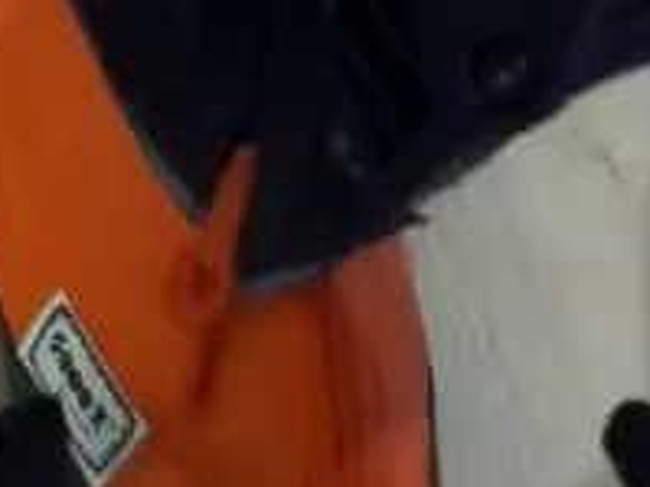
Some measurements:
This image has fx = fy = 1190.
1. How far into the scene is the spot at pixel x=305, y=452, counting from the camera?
0.196 metres
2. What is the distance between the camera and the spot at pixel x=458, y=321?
0.316 metres
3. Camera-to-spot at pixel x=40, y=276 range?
0.239 metres
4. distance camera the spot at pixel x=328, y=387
0.193 metres
